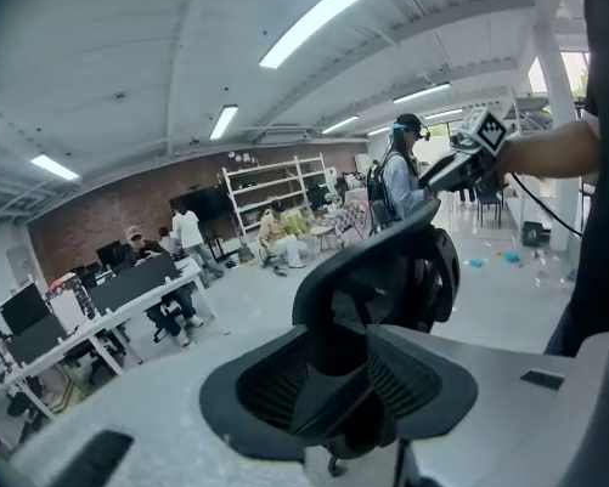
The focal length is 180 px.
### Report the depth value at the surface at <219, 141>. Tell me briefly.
Roughly 4.05 m.

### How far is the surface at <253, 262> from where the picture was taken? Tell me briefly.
3.70 m, roughly.

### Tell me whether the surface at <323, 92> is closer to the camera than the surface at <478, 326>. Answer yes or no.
no

